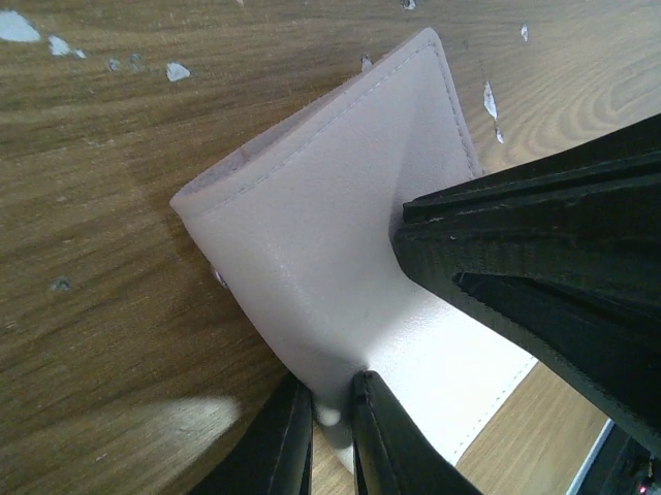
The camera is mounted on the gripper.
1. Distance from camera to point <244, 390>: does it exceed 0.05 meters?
Yes
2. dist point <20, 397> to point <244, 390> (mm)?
Roughly 40 millimeters.
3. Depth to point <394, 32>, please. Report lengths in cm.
Point <394, 32> sits about 10.7 centimeters away.
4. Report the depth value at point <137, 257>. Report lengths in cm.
The camera is 7.2 centimeters from point <137, 257>.
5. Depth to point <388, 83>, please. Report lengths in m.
0.088 meters, roughly.
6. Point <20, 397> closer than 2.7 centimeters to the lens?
No
